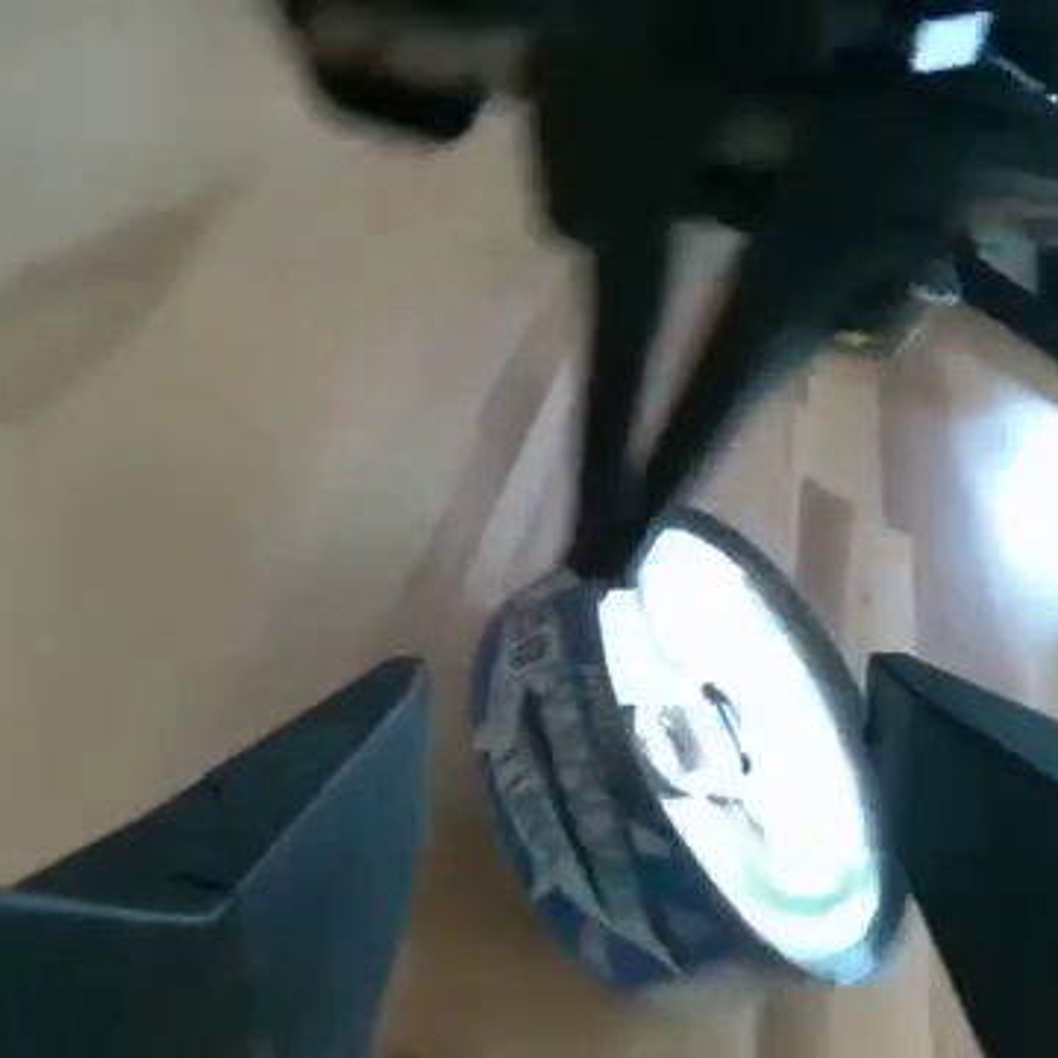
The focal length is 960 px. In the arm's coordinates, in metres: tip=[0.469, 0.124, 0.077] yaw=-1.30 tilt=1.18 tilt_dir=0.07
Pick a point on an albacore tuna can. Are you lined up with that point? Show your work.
Albacore tuna can: pixel (665, 692)
Going straight down, the gripper lands at: (422, 950)
Gap right in the image ≈ 0.018 m
Gap up in the image ≈ 0.022 m
Image right, in the arm's axes = (cos(yaw), sin(yaw)) = (cos(-1.30), sin(-1.30)) = (0.267, -0.964)
Image up, in the arm's axes = (-sin(yaw), cos(yaw)) = (0.964, 0.267)
Move = gap right * image right + gap up * image up = 0.018 * (0.267, -0.964) + 0.022 * (0.964, 0.267) = (0.026, -0.011) m
Goal = tip + move = (0.469, 0.124) + (0.026, -0.011) = (0.495, 0.113) m
Length of the move = sqrt(0.026^2 + (-0.011)^2) = 0.028 m
Lined up (within 0.02 m)? 0.028 >= 0.02, so no
